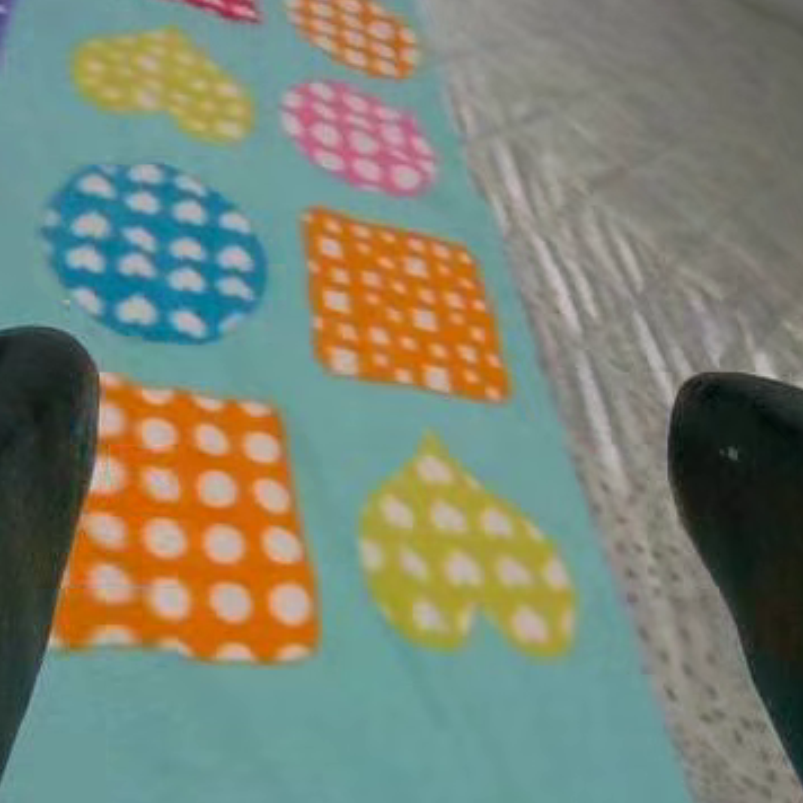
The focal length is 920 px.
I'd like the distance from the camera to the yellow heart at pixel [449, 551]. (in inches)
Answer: 18.4 inches or so.
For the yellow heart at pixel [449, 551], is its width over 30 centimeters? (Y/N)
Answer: N
